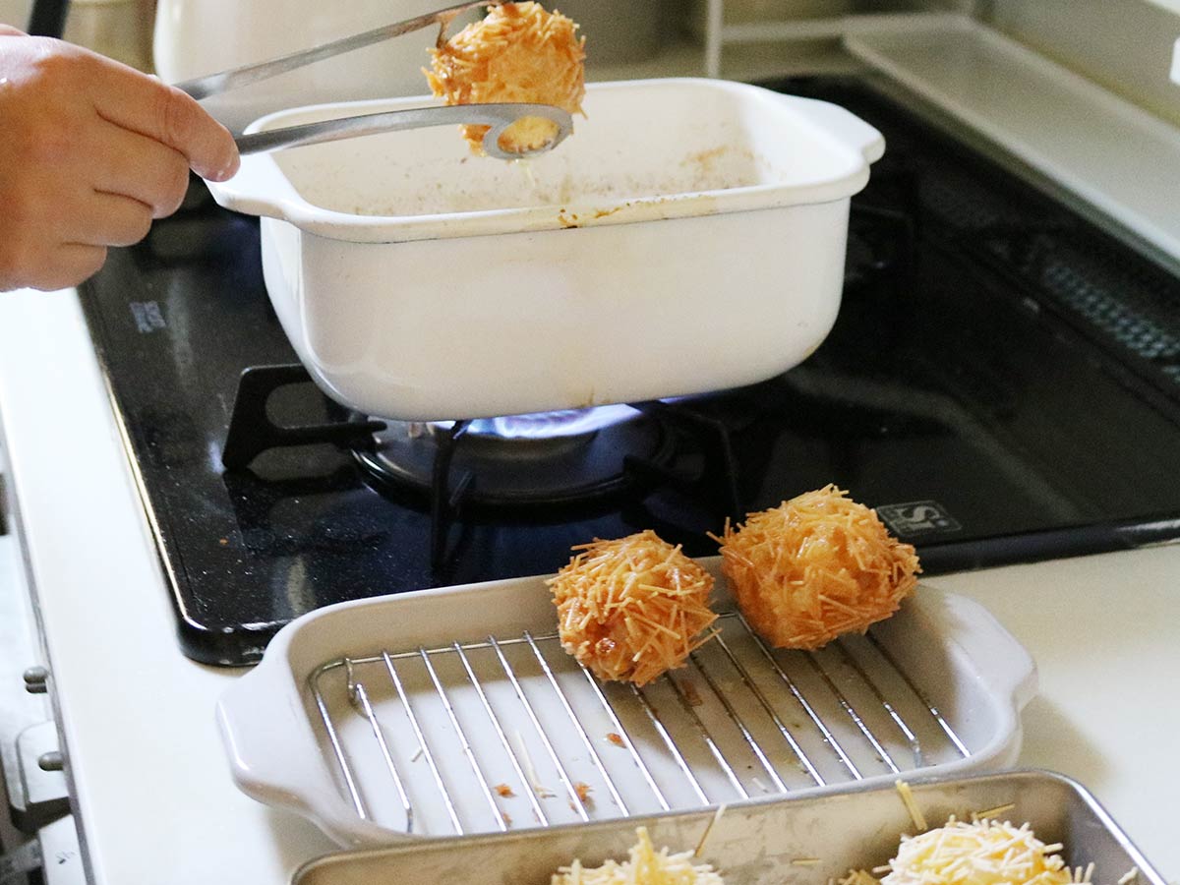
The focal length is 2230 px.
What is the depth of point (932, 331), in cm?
95.6
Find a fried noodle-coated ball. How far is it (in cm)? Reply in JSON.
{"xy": [816, 567], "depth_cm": 69.2}
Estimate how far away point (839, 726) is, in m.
0.683
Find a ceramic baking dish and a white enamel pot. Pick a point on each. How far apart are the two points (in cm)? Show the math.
Ceramic baking dish: at (583, 739), depth ≈ 67.6 cm
White enamel pot: at (560, 249), depth ≈ 72.9 cm
Offset in the image plane ≈ 15.3 cm
Depth offset = 72.9 - 67.6 = 5.3 cm
Straight-line distance = sqrt(offset in the image plane^2 + depth offset^2) = sqrt(15.3^2 + 5.3^2) = 16.2 cm
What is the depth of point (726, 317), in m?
0.761
